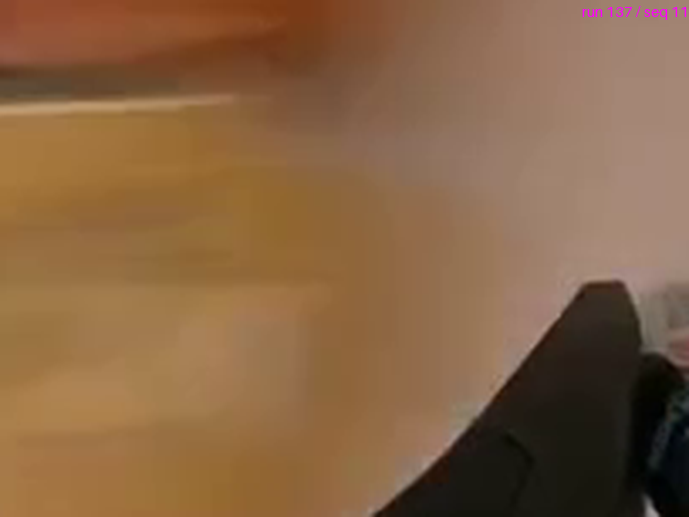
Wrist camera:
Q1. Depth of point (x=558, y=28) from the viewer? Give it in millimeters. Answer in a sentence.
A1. It's roughly 266mm from the lens.

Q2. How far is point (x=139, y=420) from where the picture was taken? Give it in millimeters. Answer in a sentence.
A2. That's 281mm.

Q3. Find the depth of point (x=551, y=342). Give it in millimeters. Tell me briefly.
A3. Approximately 90mm.

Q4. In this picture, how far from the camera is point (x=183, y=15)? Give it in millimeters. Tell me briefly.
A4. Depth: 307mm.

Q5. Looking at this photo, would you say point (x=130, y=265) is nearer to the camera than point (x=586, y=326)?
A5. no

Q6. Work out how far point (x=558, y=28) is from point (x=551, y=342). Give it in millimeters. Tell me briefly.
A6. 191mm or so.

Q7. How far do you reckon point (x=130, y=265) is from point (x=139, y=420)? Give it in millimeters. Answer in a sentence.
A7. I'd say 38mm.

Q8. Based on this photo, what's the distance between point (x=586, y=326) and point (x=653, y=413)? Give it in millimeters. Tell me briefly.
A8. Around 17mm.

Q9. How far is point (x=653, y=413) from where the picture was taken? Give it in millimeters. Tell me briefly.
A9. Roughly 79mm.

